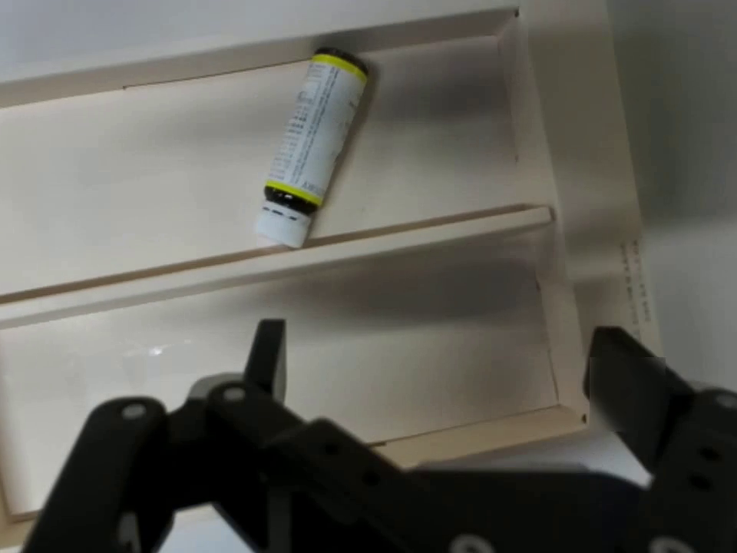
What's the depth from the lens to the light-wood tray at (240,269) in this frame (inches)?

Approximately 8.9 in.

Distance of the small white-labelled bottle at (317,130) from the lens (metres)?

Approximately 0.233 m.

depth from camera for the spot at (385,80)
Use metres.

Approximately 0.248 m.

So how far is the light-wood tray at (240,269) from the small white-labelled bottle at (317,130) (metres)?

Approximately 0.066 m.

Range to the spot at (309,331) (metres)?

Approximately 0.245 m.

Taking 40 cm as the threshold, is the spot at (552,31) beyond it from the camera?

Nope.

